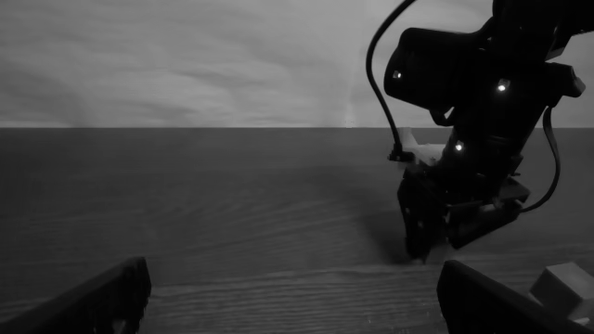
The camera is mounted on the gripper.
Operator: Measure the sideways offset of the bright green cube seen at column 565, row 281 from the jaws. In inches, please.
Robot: right 7.6
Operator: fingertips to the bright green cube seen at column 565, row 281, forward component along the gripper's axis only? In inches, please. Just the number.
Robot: 3.9
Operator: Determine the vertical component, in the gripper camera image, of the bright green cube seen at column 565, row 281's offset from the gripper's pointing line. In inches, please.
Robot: down 3.8
